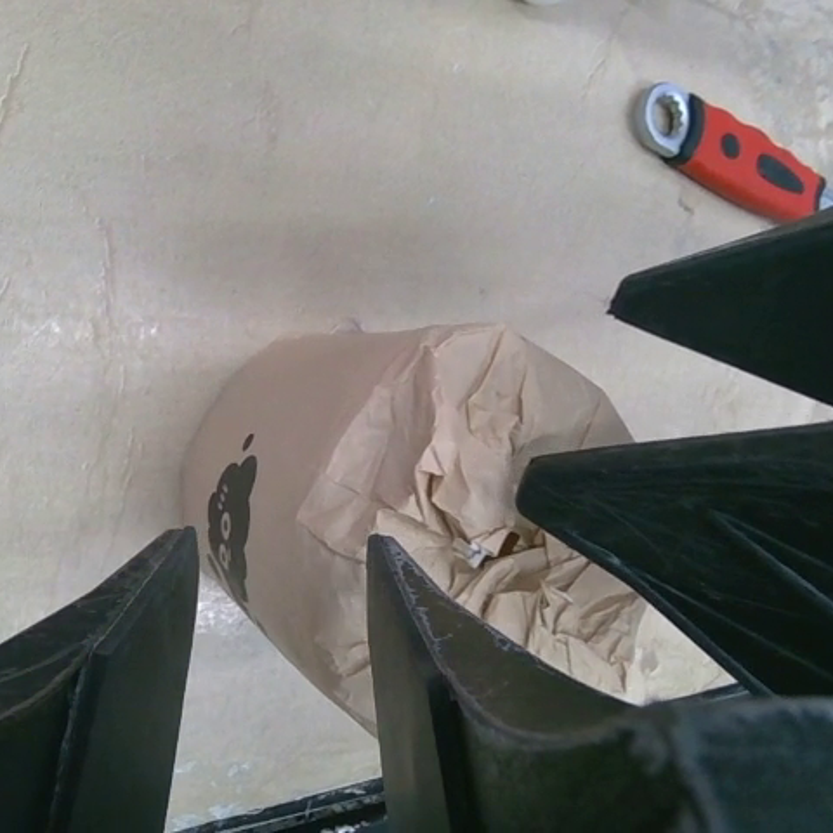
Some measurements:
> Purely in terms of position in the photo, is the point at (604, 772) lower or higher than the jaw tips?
lower
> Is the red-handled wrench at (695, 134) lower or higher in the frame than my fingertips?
higher
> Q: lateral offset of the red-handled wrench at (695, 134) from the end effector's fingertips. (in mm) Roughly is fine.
188 mm to the right
